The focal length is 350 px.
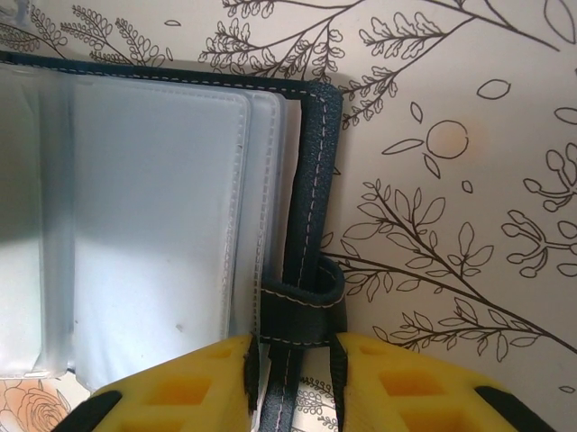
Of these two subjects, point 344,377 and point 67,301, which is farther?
point 67,301

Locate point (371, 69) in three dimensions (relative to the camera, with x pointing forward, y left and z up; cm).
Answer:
(8.3, -1.9, 3.4)

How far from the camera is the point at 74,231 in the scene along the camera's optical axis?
10.3cm

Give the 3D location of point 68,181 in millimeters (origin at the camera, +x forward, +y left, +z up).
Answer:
(100, 64, 10)

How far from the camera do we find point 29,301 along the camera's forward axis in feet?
0.351

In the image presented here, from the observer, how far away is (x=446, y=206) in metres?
0.083

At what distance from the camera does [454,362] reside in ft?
0.288

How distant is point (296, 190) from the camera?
0.280 feet

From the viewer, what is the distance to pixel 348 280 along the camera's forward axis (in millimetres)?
92

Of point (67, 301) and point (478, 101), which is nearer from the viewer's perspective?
point (478, 101)

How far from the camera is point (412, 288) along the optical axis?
0.088 metres

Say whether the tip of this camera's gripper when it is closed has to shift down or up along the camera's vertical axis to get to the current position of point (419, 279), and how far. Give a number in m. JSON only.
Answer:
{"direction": "up", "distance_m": 0.020}

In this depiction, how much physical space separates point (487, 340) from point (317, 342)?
4.1cm

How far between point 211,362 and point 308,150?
0.052 m

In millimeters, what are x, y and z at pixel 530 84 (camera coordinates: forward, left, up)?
(74, -51, 28)

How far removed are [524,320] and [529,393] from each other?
19mm

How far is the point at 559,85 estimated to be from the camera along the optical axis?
7.3 cm

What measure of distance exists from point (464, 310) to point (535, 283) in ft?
0.054

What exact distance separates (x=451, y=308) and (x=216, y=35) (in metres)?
0.092

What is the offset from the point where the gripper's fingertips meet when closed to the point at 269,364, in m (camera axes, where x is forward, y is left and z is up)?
(0.004, 0.007, -0.006)

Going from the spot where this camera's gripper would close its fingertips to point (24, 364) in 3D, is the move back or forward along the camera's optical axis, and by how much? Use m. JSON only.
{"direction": "forward", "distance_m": 0.019}

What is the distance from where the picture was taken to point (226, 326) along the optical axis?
8.9 cm

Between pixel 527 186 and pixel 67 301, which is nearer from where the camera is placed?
pixel 527 186

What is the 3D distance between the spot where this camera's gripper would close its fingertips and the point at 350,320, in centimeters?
1.6

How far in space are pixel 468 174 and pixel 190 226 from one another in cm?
6.7
